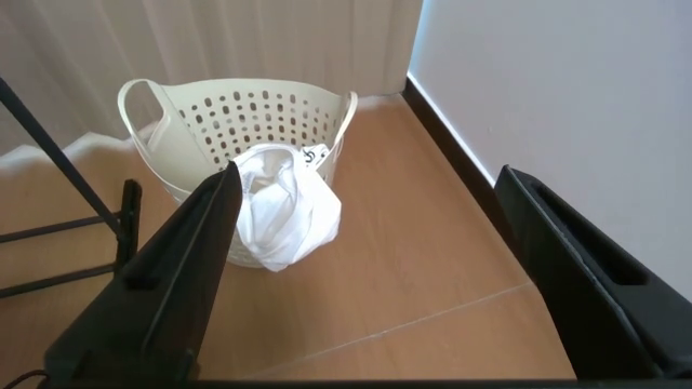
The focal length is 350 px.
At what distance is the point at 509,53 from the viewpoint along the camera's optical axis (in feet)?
2.637

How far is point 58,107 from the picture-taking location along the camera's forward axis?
1.004 metres

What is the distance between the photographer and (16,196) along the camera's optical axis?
97.4 cm

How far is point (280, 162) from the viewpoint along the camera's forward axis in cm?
61.2

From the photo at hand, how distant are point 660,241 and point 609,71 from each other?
0.303 m

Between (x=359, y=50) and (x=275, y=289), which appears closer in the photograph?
(x=275, y=289)

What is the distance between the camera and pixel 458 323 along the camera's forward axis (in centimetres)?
80.5

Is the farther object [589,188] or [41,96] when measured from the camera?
[41,96]

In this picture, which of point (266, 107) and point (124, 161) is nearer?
point (266, 107)

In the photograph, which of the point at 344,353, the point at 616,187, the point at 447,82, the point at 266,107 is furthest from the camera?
the point at 447,82

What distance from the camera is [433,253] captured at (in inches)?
36.22

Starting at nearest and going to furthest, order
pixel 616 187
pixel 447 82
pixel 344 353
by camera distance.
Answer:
pixel 616 187 → pixel 344 353 → pixel 447 82

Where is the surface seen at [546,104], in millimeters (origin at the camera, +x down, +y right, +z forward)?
(-195, 429, 742)

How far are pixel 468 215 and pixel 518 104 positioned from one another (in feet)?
1.092

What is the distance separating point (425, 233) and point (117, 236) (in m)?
0.784

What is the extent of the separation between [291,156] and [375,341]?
45.7cm

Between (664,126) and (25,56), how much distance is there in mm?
1389

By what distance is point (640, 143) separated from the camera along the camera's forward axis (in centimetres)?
58.2

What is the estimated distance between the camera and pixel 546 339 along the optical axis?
789mm

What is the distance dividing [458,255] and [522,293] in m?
0.173

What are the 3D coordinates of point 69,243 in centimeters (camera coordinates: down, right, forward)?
(12.4, -71.0, 89.0)

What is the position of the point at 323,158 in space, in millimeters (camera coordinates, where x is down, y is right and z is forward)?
(-64, -37, 608)

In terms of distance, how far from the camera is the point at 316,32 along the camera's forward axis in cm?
106.6
